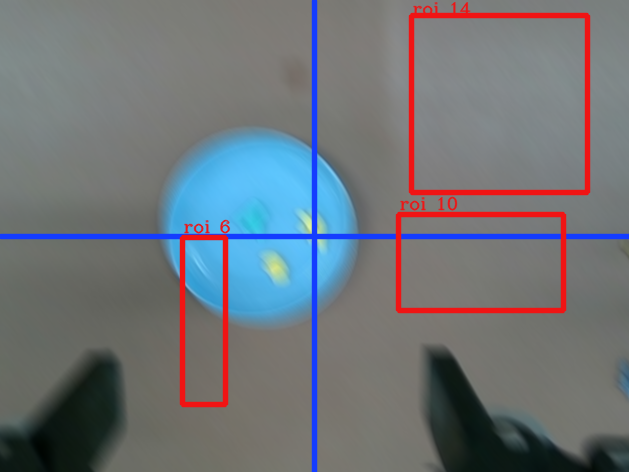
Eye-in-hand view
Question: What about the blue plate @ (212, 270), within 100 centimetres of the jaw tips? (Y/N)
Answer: Y

